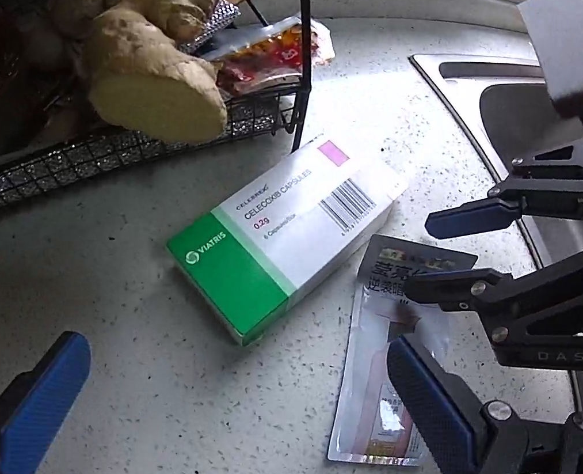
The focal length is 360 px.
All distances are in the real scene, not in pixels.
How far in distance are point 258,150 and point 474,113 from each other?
0.774ft

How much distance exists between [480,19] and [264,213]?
1.618ft

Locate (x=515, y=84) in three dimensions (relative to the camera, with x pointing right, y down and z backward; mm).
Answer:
(303, -192, -362)

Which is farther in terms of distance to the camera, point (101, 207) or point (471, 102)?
point (471, 102)

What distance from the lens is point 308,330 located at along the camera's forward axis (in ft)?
0.671

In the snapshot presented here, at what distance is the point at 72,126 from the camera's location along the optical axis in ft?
0.620

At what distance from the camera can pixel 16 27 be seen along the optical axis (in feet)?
0.526

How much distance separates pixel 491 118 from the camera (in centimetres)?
32.2

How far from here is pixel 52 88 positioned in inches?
7.60

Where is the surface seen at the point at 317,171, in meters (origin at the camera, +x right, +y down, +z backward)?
(0.016, -0.040, -0.214)

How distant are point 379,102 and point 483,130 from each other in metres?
0.121

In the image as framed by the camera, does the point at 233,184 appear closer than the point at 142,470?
No

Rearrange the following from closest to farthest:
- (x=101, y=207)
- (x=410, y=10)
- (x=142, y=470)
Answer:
(x=142, y=470) → (x=101, y=207) → (x=410, y=10)

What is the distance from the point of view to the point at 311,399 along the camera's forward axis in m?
0.188

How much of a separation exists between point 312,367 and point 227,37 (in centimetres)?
21.6

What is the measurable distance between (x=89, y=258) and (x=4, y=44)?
0.170m

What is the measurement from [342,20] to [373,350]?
34.1 centimetres

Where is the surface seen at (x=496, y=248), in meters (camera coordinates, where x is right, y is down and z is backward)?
(0.168, 0.010, -0.251)

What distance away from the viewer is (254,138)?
0.827ft

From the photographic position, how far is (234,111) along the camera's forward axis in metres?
0.205

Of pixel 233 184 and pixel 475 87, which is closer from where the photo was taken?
pixel 233 184

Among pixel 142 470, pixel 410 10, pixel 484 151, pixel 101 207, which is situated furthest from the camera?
pixel 410 10

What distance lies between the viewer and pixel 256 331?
18.2 centimetres
